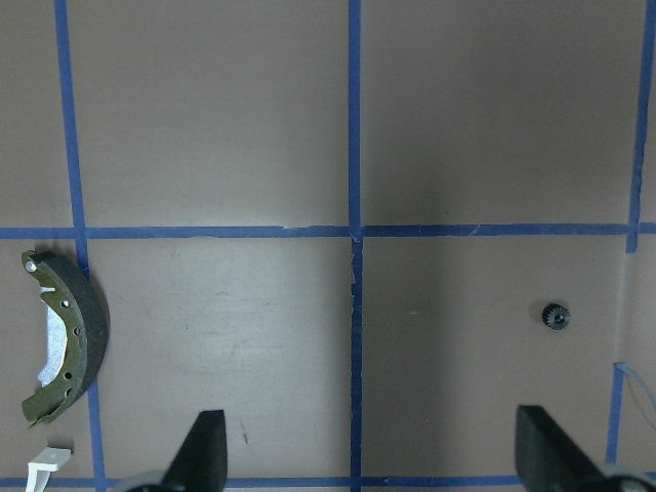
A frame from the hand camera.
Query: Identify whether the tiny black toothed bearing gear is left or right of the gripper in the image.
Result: For the tiny black toothed bearing gear, it's right.
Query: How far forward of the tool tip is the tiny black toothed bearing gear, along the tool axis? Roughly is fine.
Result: Still 264 mm.
